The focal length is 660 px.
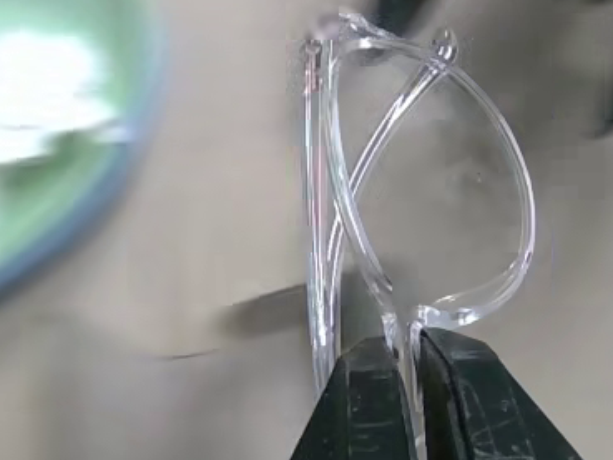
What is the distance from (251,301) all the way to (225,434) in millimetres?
43

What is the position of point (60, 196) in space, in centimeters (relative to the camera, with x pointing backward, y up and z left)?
(-22.7, 1.1, 8.3)

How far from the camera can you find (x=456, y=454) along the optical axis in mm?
66

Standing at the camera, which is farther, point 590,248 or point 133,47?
point 133,47

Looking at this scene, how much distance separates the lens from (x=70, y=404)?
205mm

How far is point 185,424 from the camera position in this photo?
0.196 metres

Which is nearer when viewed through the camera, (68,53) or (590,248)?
(590,248)

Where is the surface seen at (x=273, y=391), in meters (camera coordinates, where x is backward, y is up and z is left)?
(-0.197, -0.049, 0.010)

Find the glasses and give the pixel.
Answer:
(447, 186)

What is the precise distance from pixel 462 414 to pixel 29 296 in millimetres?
190

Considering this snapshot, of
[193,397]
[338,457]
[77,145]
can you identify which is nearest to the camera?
[338,457]

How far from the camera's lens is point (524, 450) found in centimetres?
6.6

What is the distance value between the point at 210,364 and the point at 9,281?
0.249 ft

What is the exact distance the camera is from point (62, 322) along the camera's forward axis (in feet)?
0.718

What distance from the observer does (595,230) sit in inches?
8.14

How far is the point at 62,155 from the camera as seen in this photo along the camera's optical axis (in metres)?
0.241

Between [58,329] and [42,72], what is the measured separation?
0.358 ft

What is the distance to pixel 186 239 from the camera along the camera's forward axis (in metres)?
0.228
